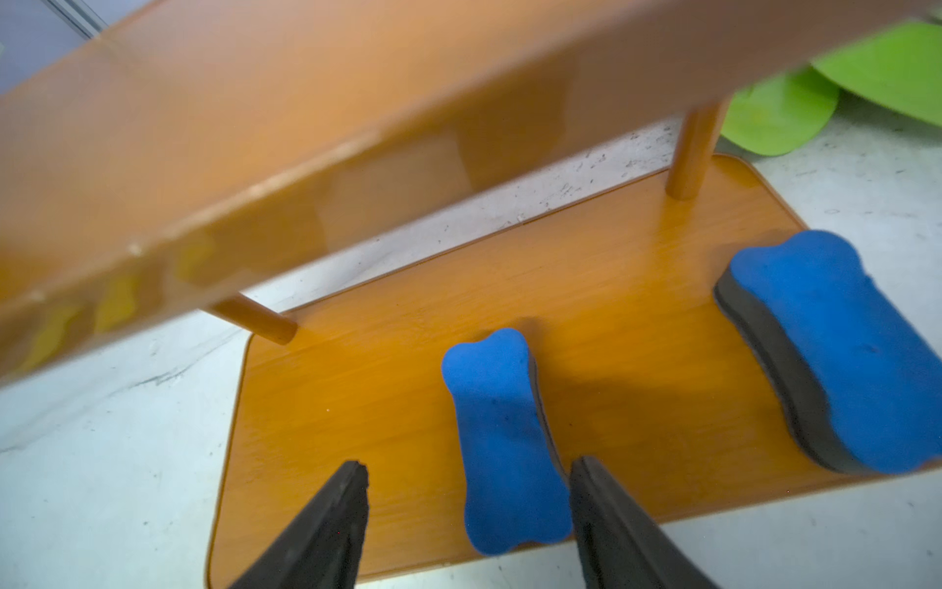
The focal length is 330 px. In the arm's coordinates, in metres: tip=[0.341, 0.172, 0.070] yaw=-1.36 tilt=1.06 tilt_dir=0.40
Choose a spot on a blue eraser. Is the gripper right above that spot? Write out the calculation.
Blue eraser: at (502, 432)
Going straight down, the gripper lands at: (489, 482)
Gap right in the picture ≈ 0.005 m
Gap up in the picture ≈ 0.015 m
Picture right, in the arm's axes = (cos(yaw), sin(yaw)) = (cos(-1.36), sin(-1.36)) = (0.209, -0.978)
Picture up, in the arm's axes = (-sin(yaw), cos(yaw)) = (0.978, 0.209)
Move = gap right × picture right + gap up × picture up = 0.005 × (0.209, -0.978) + 0.015 × (0.978, 0.209) = (0.016, -0.002) m
New position = tip + move = (0.341, 0.172) + (0.016, -0.002) = (0.357, 0.170) m
Length of the move = √(0.016² + (-0.002)²) = 0.016 m
Lined up (within 0.02 m)? 0.016 < 0.02, so yes
